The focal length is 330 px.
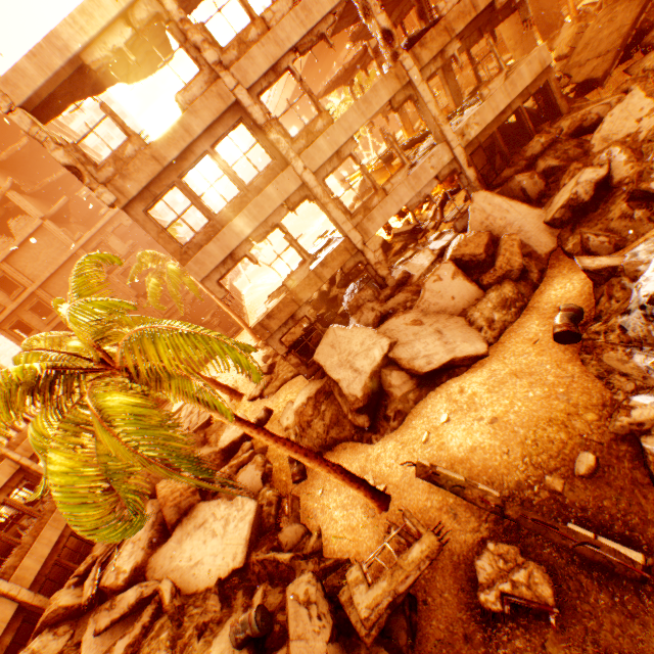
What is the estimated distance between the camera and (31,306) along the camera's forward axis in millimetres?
29000

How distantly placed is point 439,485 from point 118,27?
45.4 ft

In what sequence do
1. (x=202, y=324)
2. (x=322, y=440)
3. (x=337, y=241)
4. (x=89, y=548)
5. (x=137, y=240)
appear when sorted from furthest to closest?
1. (x=137, y=240)
2. (x=202, y=324)
3. (x=89, y=548)
4. (x=337, y=241)
5. (x=322, y=440)

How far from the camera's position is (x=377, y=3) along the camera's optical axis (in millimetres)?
10188

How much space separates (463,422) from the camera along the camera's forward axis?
7844 millimetres

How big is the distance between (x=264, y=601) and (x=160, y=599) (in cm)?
383

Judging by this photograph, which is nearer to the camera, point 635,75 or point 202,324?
point 635,75

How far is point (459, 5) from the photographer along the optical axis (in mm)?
10914

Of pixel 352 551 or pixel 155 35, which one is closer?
pixel 352 551

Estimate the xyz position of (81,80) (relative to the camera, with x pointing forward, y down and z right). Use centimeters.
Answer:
(964, -728, -725)

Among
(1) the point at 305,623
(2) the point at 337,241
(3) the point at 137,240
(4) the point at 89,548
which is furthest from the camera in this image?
(3) the point at 137,240

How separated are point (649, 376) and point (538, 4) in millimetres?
32875

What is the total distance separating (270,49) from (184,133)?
3598 mm

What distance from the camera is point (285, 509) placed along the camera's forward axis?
10914 mm

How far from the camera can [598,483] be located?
5.64 metres

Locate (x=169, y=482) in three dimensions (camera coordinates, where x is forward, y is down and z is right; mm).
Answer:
(12492, 5953, -6031)

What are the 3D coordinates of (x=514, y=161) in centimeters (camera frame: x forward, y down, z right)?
(1238, -625, 710)

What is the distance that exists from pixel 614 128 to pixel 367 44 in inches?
639

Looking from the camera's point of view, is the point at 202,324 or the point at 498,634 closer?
the point at 498,634

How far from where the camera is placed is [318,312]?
1753 cm

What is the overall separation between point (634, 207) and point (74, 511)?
13.9 m

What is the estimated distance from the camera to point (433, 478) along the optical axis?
642 cm

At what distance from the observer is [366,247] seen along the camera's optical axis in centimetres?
1209
